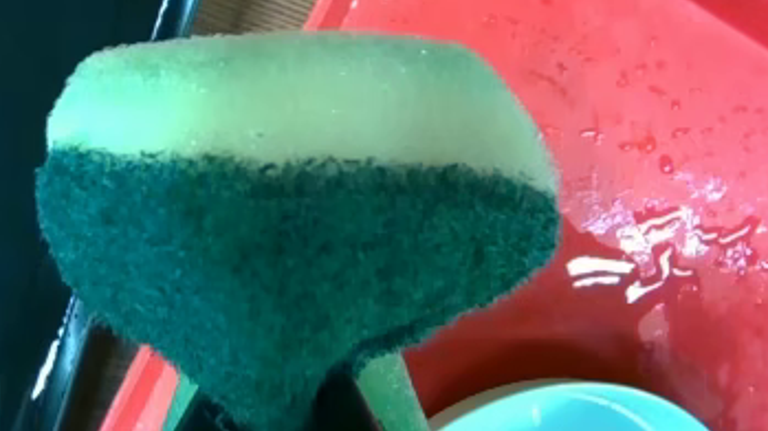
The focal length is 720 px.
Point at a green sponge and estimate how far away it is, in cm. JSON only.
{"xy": [298, 179], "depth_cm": 6.8}
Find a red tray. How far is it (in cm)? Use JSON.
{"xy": [744, 128], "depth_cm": 26.2}
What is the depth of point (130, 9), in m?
0.22
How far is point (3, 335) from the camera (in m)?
0.24
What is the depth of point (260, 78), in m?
0.07
